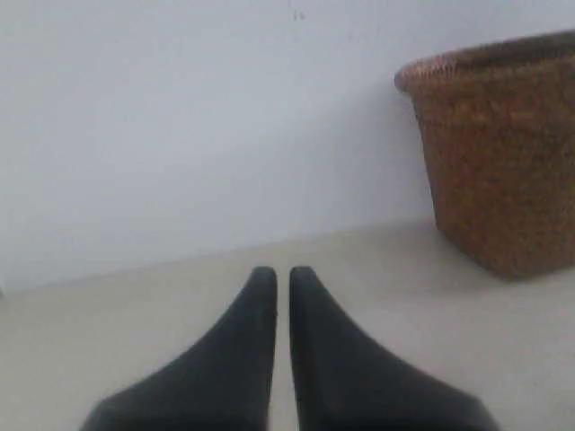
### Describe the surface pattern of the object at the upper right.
It has a mottled brown surface with darker and lighter specks.

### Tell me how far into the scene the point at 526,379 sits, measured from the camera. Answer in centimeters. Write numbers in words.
Thirty-seven centimetres

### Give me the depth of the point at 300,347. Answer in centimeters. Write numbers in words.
Seven centimetres

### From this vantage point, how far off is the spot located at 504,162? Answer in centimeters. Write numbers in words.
Forty-six centimetres

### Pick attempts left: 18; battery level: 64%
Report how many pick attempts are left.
There are 18 pick attempts left.

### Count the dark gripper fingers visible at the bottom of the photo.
Two

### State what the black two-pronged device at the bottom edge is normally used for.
Gripping and picking up objects

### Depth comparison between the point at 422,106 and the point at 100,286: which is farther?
The point at 100,286

